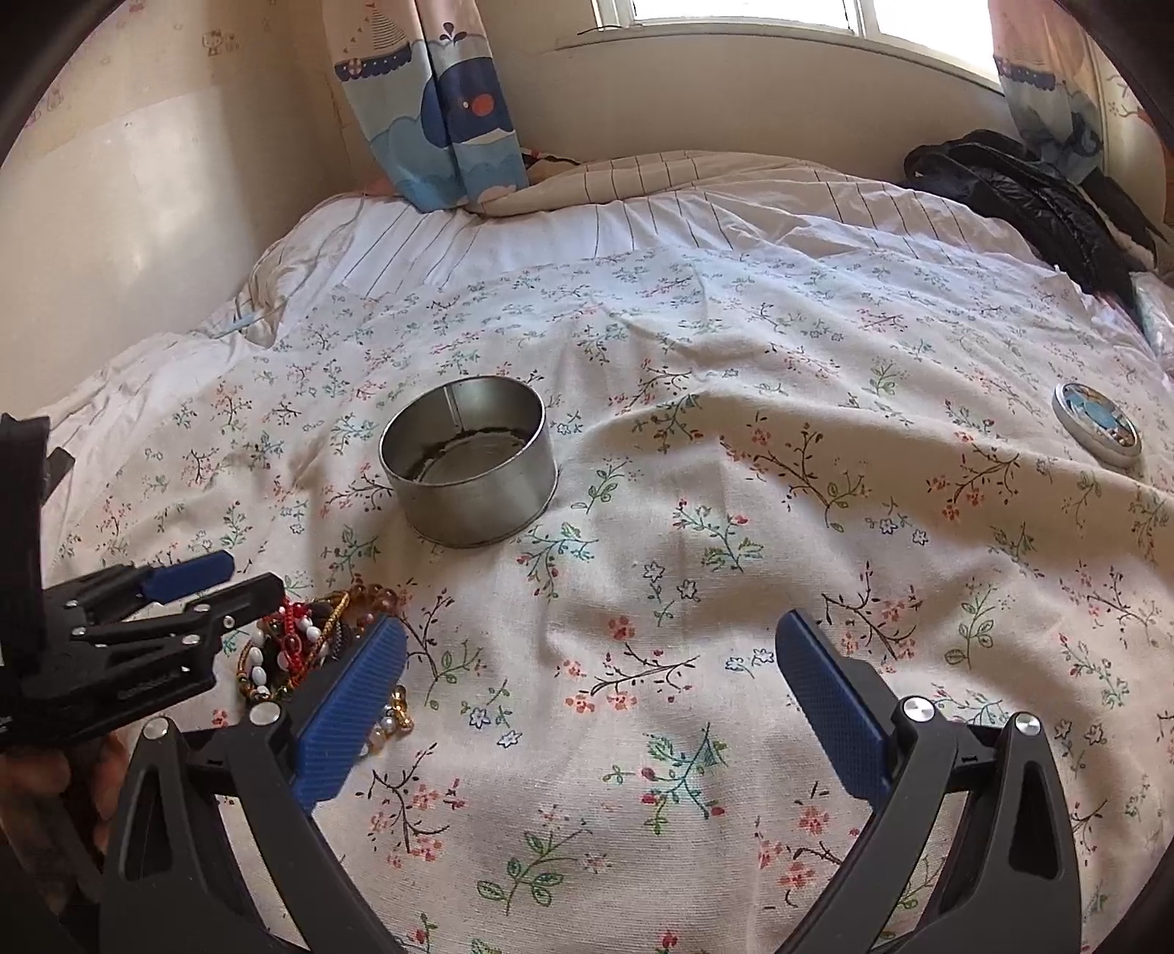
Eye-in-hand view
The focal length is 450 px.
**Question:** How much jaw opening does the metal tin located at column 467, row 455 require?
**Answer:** 8.8 centimeters

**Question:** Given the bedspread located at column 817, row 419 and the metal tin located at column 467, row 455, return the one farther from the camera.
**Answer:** the metal tin

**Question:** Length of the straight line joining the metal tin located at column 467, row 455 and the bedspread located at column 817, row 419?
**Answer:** 21.7 centimeters

